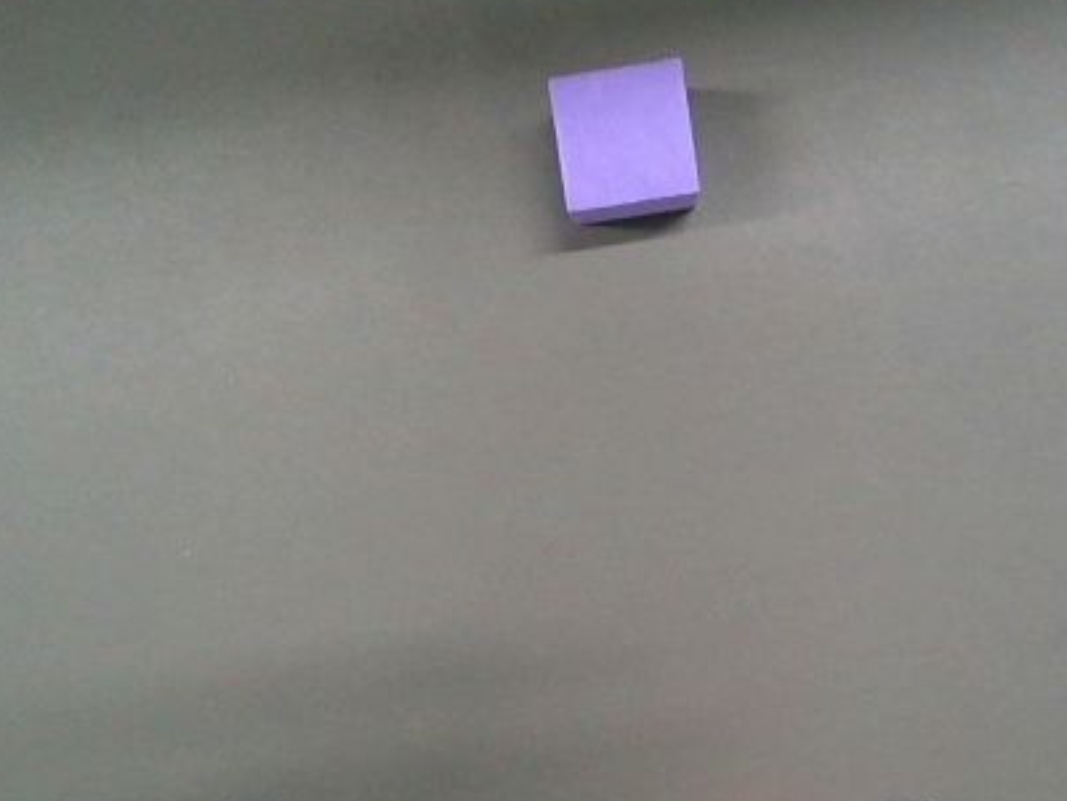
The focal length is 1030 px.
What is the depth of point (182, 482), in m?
0.55
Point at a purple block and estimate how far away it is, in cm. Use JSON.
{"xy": [618, 121], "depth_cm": 46.1}
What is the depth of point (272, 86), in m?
0.52
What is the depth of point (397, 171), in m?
0.53
